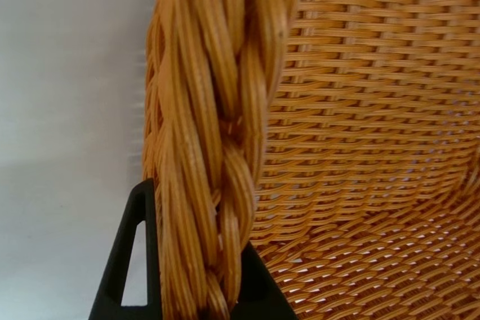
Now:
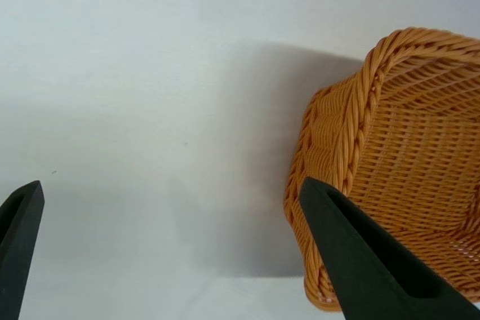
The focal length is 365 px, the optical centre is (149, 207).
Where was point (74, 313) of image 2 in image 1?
out of view
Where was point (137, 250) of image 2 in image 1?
out of view
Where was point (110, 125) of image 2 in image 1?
out of view
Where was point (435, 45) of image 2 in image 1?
out of view
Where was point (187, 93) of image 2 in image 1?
out of view
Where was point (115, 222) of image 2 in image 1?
out of view
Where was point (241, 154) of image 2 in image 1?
out of view
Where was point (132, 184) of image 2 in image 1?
out of view
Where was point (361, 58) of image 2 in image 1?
out of view
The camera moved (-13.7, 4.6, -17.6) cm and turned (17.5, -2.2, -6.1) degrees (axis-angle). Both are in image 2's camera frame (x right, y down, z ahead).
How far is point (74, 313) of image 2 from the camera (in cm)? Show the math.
Match in image 1: out of view, so can't triangulate
Depth: about 31.4 cm
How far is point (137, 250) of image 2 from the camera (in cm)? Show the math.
Match in image 1: out of view, so can't triangulate
Depth: about 31.3 cm
